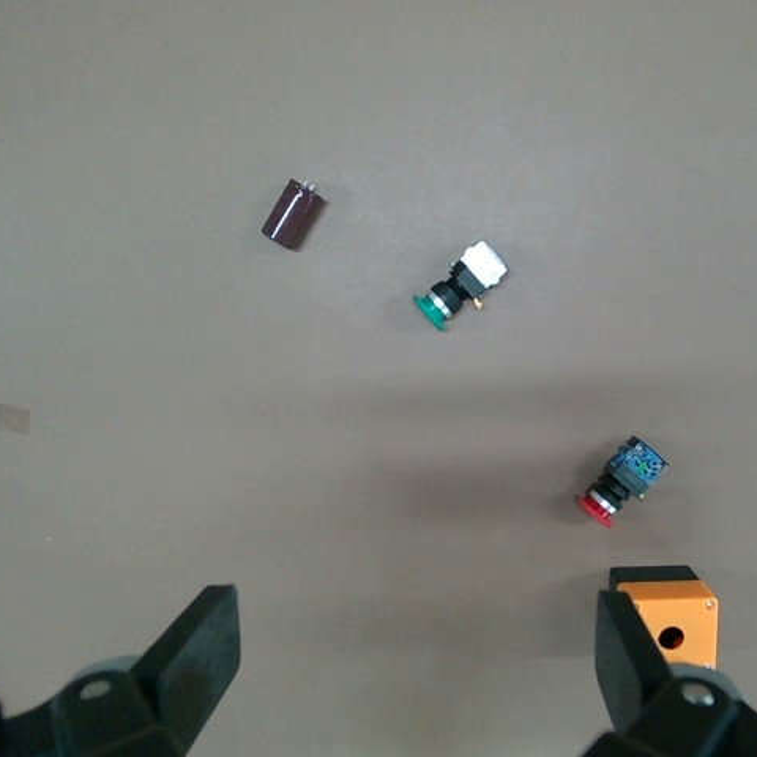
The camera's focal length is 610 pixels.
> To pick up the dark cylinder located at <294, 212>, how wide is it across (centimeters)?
Roughly 3.5 centimeters.
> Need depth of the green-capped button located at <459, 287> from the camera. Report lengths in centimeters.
Roughly 50.5 centimeters.
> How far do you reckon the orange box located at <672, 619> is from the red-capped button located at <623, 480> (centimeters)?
Roughly 12.1 centimeters.
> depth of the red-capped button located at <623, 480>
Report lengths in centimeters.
Roughly 52.4 centimeters.
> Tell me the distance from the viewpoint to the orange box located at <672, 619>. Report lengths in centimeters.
Roughly 50.8 centimeters.
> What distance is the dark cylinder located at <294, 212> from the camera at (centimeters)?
Roughly 49.7 centimeters.
